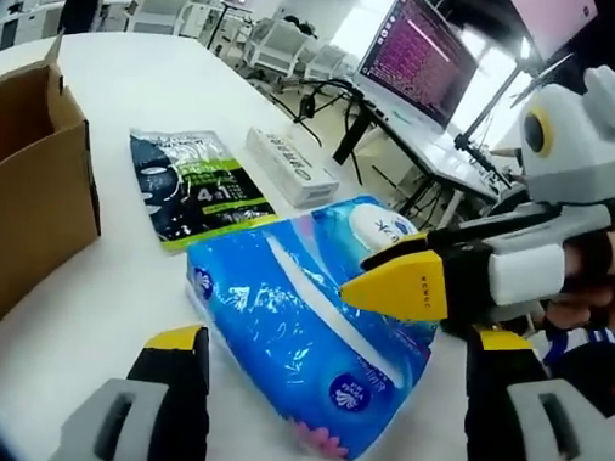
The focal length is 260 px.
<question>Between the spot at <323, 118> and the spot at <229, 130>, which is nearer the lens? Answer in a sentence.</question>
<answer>That's the spot at <229, 130>.</answer>
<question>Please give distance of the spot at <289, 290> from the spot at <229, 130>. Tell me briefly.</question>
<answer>approx 0.27 metres</answer>
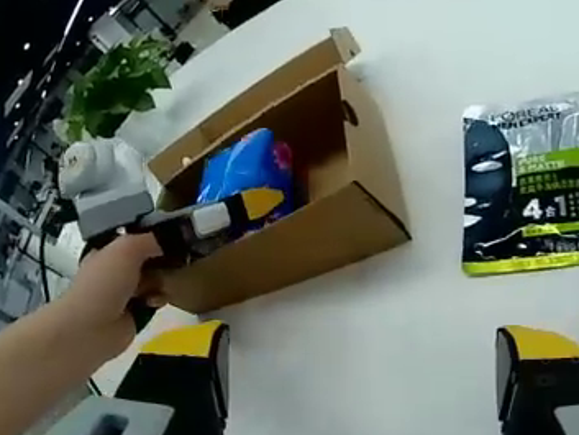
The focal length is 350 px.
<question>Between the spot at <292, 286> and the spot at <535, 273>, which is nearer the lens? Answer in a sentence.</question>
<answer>That's the spot at <535, 273>.</answer>
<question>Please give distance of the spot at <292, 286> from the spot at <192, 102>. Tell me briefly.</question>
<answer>approx 0.76 metres</answer>
